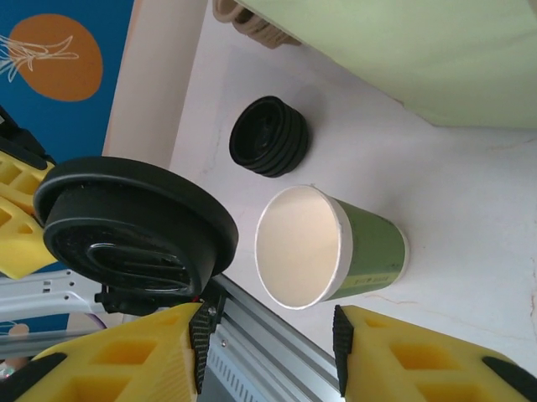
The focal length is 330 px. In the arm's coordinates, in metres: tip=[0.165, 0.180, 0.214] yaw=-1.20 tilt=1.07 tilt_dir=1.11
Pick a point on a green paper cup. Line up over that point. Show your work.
Green paper cup: at (323, 249)
Where the gripper would land: (507, 298)
Error right in the image ≈ -0.132 m
Error up in the image ≈ 0.041 m
Image right, in the arm's axes = (cos(yaw), sin(yaw)) = (cos(-1.20), sin(-1.20)) = (0.362, -0.932)
Image up, in the arm's axes = (-sin(yaw), cos(yaw)) = (0.932, 0.362)
Move = error right · image right + error up · image up = -0.132 · (0.362, -0.932) + 0.041 · (0.932, 0.362) = (-0.010, 0.138) m
Goal = tip + move = (0.165, 0.180) + (-0.010, 0.138) = (0.155, 0.318) m
Length of the move = √((-0.010)² + 0.138²) = 0.138 m
Lined up before moving (within 0.02 m)? 0.138 ≥ 0.02, so no
